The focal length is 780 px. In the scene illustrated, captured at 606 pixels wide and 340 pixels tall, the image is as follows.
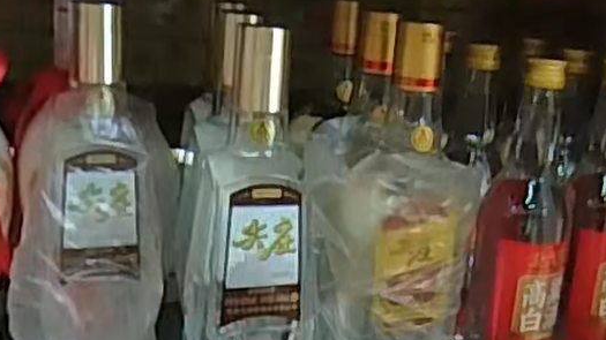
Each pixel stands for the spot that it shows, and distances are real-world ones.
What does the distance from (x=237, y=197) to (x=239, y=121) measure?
4.8cm

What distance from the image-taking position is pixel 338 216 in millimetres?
491

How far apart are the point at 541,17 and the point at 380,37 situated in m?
0.416

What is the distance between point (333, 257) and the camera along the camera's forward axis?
0.499 metres

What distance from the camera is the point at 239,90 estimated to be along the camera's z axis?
0.458 m

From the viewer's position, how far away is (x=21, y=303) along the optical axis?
0.515 metres

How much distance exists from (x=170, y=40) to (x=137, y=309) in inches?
12.31

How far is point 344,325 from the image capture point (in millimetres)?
512

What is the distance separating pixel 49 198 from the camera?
0.492 meters

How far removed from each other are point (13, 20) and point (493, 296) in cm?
47.5

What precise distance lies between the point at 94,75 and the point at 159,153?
0.066 meters

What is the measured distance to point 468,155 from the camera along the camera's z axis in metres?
0.585

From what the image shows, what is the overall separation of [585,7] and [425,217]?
51.7 centimetres

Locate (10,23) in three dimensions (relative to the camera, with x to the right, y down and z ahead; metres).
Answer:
(-0.245, -0.126, 0.722)

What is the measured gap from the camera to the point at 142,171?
19.99 inches

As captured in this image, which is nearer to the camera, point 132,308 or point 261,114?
point 261,114

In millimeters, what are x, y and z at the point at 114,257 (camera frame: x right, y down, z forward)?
(-114, 54, 512)

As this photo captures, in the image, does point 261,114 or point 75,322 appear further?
point 75,322

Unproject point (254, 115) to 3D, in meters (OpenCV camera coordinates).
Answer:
(-0.026, -0.031, 0.459)

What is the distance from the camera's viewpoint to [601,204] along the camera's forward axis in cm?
54.4
